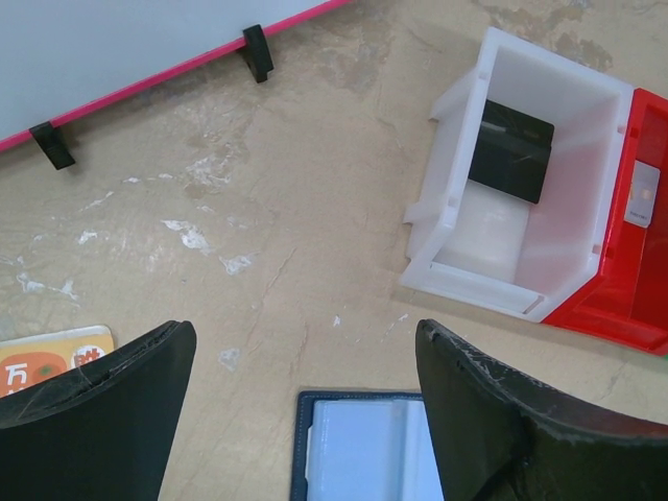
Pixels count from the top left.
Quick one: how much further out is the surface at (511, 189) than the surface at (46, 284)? 6.9 centimetres.
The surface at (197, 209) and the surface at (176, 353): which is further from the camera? The surface at (197, 209).
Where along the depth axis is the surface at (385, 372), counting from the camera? 35.4 centimetres.
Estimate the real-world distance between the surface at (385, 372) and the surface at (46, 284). 25.6 centimetres.
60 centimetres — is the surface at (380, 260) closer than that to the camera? Yep.
